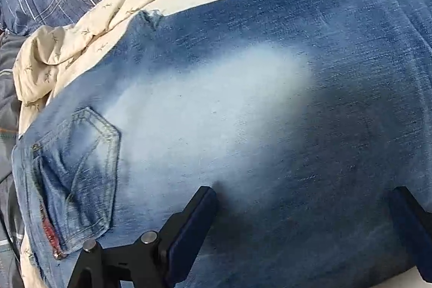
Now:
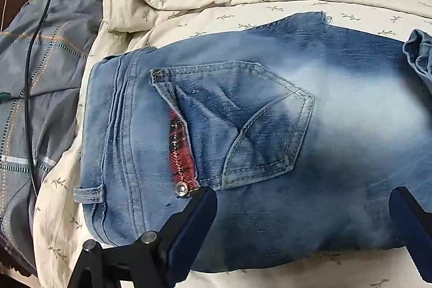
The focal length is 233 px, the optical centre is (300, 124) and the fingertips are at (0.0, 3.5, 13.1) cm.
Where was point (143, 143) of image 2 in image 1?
[37, 216]
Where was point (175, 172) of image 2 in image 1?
[49, 240]
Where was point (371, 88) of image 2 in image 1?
[200, 82]
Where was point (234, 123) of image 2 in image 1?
[65, 189]
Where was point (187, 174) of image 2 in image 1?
[54, 241]
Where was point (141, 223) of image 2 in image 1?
[52, 280]
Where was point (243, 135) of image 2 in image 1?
[69, 200]
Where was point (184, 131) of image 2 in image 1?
[42, 205]
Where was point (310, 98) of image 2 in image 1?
[115, 136]
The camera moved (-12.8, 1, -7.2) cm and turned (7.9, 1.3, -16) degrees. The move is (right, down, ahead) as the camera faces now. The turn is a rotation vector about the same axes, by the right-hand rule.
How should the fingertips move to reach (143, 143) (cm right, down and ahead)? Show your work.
In image 1: (37, 216)
Lens distortion: too large to triangulate
Estimated depth ~ 14.4 cm
Right of the camera ~ -11.6 cm
Down from the camera ~ 1.4 cm
From the fingertips = (right, down, depth) - fingertips = (-11.6, 1.4, 14.4) - (0.0, 3.5, 13.1) = (-11.6, -2.1, 1.3) cm
Between the fingers? no
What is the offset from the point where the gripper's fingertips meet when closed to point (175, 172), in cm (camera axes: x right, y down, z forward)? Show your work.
In image 1: (49, 240)
Lens distortion: too large to triangulate
Estimated depth ~ 13.6 cm
Right of the camera ~ -8.2 cm
Down from the camera ~ 3.2 cm
From the fingertips = (right, down, depth) - fingertips = (-8.2, 3.2, 13.6) - (0.0, 3.5, 13.1) = (-8.2, -0.3, 0.5) cm
Between the fingers? no
